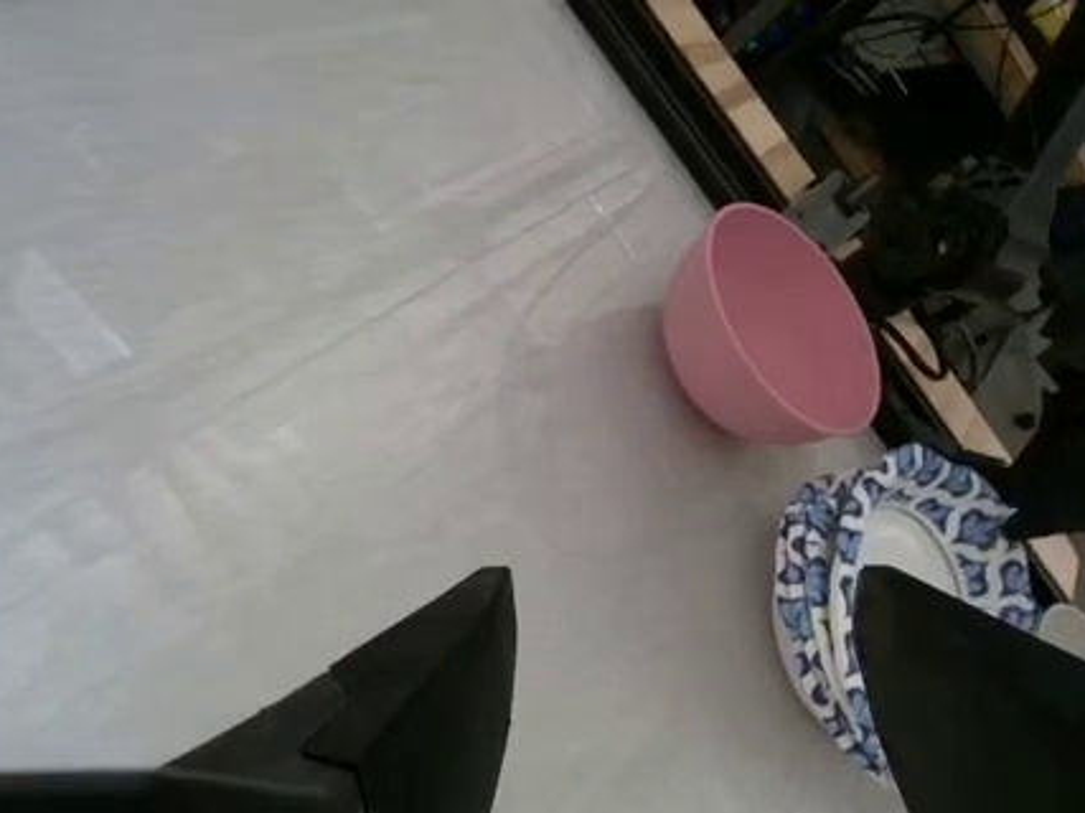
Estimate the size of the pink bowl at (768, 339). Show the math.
Actual size ≈ 14.0 cm
Edges: (709, 224), (817, 440)
Size in the image = √((817 - 709)² + (440 - 224)²) = 241 px
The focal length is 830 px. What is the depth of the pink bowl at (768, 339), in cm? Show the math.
Distance from the camera = focal length × actual size / size in the image = 830 × 14.0 / 241 = 48.2 cm
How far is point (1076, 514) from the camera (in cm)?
47.3
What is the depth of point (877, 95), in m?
1.902
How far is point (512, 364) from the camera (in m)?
0.414
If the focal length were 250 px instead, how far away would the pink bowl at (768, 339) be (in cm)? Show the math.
Distance from the camera = focal length × actual size / size in the image = 250 × 14.0 / 241 = 14.5 cm
